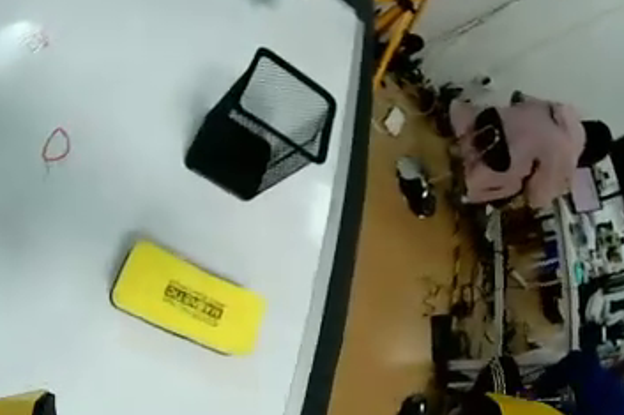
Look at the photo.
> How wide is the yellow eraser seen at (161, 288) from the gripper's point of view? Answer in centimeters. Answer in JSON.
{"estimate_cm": 4.9}
